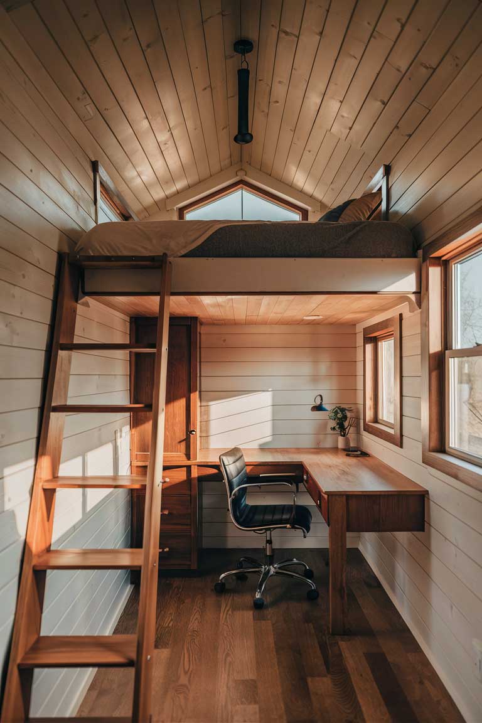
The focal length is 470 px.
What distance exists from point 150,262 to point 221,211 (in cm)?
227

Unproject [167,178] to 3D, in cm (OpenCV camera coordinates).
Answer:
(-60, -150, 382)

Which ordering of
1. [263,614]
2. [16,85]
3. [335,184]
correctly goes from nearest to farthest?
[16,85] < [263,614] < [335,184]

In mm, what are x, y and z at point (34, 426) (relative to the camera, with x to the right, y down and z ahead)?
(-825, 259, 1859)

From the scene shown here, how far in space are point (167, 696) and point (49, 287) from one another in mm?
2009

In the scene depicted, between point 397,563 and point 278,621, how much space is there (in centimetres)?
85

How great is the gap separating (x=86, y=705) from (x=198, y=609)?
3.29 feet

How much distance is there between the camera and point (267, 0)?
95.3 inches

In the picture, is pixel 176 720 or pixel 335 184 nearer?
pixel 176 720

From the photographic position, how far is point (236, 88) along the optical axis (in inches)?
127

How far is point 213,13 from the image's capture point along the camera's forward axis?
8.11ft

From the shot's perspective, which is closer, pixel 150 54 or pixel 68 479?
pixel 68 479

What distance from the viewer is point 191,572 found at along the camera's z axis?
3.62 metres

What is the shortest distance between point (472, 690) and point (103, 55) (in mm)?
3334

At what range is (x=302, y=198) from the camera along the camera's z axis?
4.25m

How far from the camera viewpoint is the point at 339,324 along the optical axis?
163 inches

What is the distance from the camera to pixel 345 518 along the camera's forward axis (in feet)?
8.91

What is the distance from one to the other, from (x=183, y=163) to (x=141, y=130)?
0.79 m

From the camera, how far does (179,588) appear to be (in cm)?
341

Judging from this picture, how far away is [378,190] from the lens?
307 cm

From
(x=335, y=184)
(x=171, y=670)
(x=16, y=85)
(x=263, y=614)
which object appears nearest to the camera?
(x=16, y=85)

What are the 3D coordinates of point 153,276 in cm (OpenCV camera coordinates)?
(-46, -45, 246)
